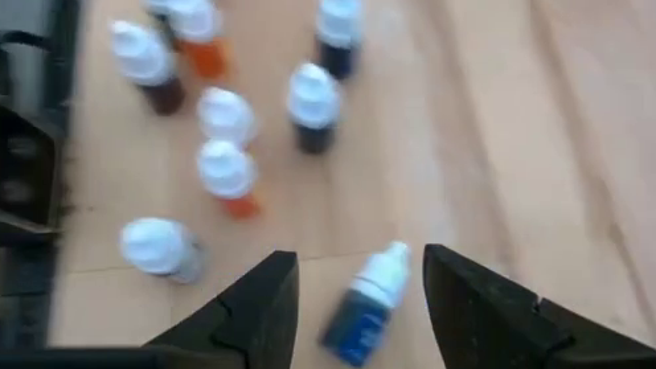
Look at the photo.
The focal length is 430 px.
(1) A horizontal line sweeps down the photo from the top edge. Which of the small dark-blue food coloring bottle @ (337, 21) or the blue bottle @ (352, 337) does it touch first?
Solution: The small dark-blue food coloring bottle
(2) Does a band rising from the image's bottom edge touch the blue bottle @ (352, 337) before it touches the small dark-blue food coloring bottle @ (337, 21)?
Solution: Yes
